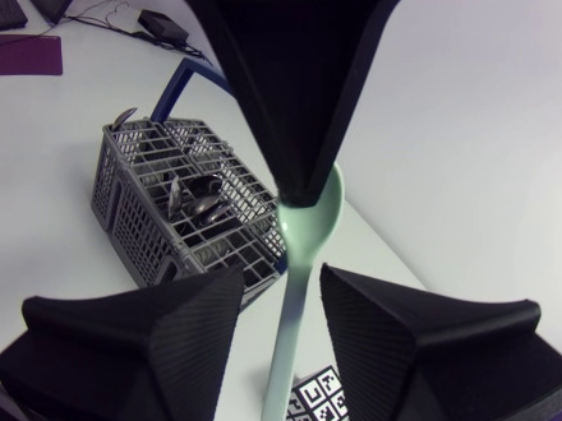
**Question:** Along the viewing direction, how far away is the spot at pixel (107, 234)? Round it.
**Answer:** ~30 centimeters

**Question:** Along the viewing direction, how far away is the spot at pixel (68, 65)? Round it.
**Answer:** ~46 centimeters

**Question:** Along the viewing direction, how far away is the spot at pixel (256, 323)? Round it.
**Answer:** ~34 centimeters

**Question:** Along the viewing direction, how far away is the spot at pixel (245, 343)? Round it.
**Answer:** ~32 centimeters

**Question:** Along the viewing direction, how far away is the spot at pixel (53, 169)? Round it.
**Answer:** ~30 centimeters

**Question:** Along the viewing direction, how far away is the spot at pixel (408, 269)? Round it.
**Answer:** ~68 centimeters

